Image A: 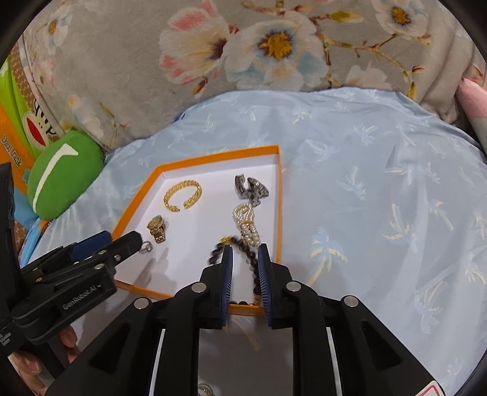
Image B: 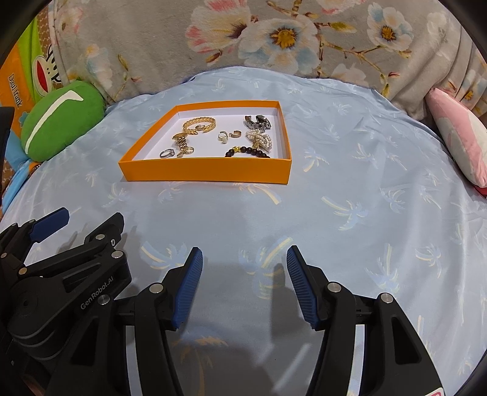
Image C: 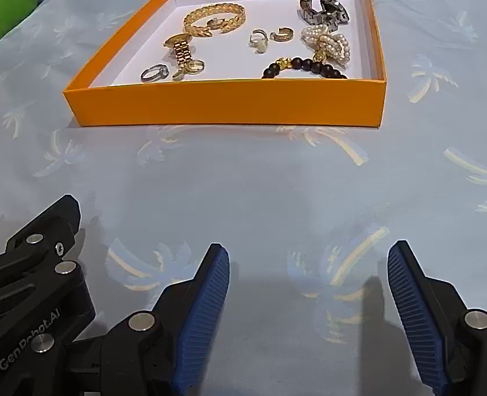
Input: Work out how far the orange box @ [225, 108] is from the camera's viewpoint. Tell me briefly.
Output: The depth at the orange box @ [225, 108] is 197 millimetres.
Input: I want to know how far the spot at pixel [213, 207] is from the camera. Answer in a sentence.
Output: Along the camera's viewing axis, the spot at pixel [213, 207] is 171 millimetres out.
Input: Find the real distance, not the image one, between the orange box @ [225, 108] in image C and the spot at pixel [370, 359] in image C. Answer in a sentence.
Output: The vector from the orange box @ [225, 108] in image C to the spot at pixel [370, 359] in image C has a length of 148 millimetres.
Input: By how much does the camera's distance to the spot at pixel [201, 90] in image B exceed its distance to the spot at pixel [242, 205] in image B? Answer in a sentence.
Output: The spot at pixel [201, 90] in image B is more remote from the camera than the spot at pixel [242, 205] in image B by 227 millimetres.
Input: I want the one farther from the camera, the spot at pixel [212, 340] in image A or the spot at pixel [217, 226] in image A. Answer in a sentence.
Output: Between the spot at pixel [212, 340] in image A and the spot at pixel [217, 226] in image A, the one lying at greater depth is the spot at pixel [217, 226] in image A.
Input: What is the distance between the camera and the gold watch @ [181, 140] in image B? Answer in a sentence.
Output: The gold watch @ [181, 140] in image B sits 249 millimetres from the camera.
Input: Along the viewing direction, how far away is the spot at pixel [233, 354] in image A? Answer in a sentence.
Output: The spot at pixel [233, 354] in image A lies at roughly 110 millimetres from the camera.
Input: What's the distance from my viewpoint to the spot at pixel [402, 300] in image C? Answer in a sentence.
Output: The camera sees the spot at pixel [402, 300] in image C at a depth of 97 millimetres.
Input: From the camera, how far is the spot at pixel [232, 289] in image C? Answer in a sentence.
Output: The distance from the camera to the spot at pixel [232, 289] in image C comes out to 143 millimetres.
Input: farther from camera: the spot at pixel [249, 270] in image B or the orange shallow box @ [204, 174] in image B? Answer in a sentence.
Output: Comparing how far the spot at pixel [249, 270] in image B and the orange shallow box @ [204, 174] in image B are from the camera, the farther is the orange shallow box @ [204, 174] in image B.
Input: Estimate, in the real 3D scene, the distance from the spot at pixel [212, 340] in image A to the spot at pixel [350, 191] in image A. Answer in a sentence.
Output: The segment joining the spot at pixel [212, 340] in image A and the spot at pixel [350, 191] in image A has a length of 208 millimetres.
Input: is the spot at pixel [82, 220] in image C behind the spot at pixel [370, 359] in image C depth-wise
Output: Yep
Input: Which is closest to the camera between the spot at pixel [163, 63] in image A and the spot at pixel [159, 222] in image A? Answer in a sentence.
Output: Looking at the spot at pixel [163, 63] in image A and the spot at pixel [159, 222] in image A, the camera sits closer to the spot at pixel [159, 222] in image A.
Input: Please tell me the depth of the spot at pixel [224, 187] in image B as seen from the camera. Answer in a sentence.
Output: The camera sees the spot at pixel [224, 187] in image B at a depth of 198 millimetres.
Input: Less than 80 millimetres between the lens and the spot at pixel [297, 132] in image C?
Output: Nope
